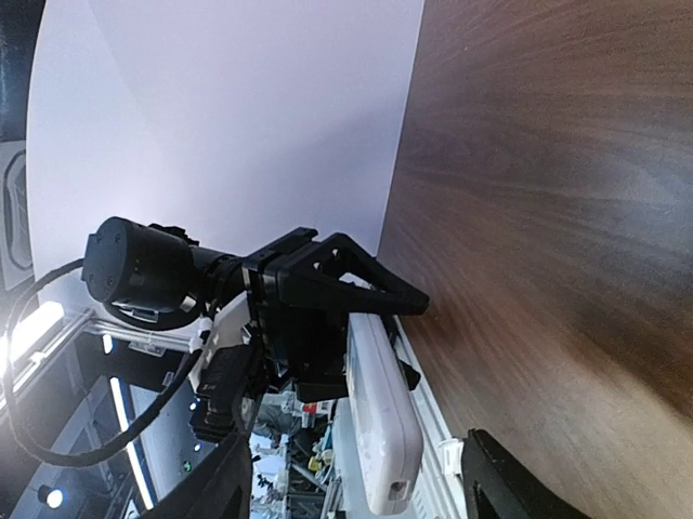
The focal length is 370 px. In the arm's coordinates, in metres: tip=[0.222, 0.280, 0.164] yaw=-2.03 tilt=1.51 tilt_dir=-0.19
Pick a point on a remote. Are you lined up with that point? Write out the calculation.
Remote: at (380, 416)
Going straight down, the gripper lands at: (674, 425)
Gap right in the picture ≈ -0.017 m
Gap up in the picture ≈ 0.021 m
Picture right, in the arm's axes = (cos(yaw), sin(yaw)) = (cos(-2.03), sin(-2.03)) = (-0.443, -0.896)
Picture up, in the arm's axes = (-sin(yaw), cos(yaw)) = (0.896, -0.443)
Move = gap right × picture right + gap up × picture up = -0.017 × (-0.443, -0.896) + 0.021 × (0.896, -0.443) = (0.026, 0.006) m
Target = tip + move = (0.222, 0.280) + (0.026, 0.006) = (0.248, 0.286) m
Distance to move = √(0.026² + 0.006²) = 0.027 m
Lined up (within 0.02 m)? 0.027 ≥ 0.02, so no
